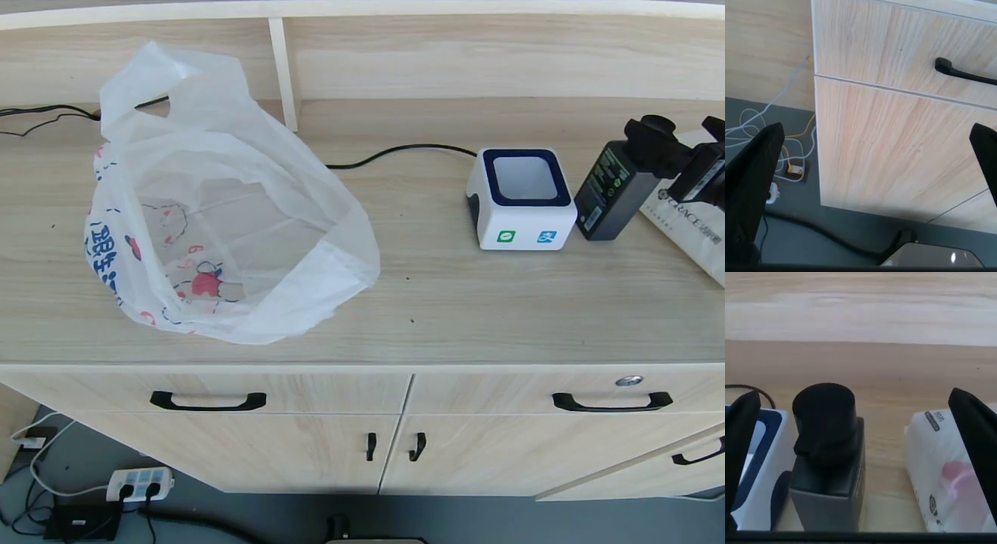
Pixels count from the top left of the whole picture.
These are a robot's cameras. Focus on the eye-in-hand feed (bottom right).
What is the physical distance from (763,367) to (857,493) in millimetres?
343

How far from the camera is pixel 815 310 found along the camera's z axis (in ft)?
1.37

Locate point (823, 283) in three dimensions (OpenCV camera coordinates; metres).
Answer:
(-0.060, -0.198, 0.388)

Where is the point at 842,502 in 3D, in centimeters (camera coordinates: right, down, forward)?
(-1.1, 5.3, 13.7)

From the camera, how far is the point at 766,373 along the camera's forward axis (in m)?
0.41

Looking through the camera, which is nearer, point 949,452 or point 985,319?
point 949,452

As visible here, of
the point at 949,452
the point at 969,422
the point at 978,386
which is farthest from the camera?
the point at 978,386

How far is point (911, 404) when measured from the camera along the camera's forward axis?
14.60 inches

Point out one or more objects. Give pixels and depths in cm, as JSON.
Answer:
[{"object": "black pump bottle", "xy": [827, 460], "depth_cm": 13.3}, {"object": "tissue pack", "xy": [952, 460], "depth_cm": 17.7}]

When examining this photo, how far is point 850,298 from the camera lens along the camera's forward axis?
0.40 metres

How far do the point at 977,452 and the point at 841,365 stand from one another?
358 millimetres

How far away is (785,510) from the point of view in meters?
0.23

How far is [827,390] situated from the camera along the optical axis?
140mm

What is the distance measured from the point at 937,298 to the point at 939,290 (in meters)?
0.01

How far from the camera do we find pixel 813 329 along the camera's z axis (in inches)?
17.32

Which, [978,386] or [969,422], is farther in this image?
[978,386]

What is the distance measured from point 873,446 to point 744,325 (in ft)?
1.15

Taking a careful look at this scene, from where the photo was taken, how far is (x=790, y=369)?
1.391ft
